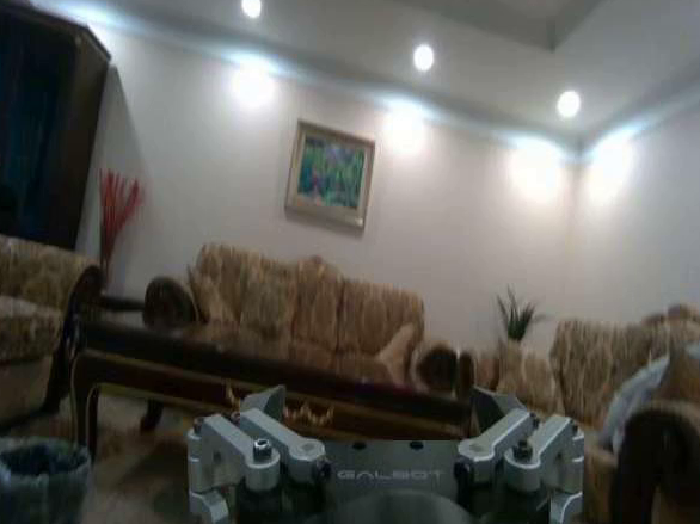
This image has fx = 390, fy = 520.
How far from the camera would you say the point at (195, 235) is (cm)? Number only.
363.1

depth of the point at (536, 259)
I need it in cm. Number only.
392.4

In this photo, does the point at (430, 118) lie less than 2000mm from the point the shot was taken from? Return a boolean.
false

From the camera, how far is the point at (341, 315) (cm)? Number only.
339.0

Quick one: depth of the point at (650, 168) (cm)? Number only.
310.1

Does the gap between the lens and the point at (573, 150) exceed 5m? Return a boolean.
false

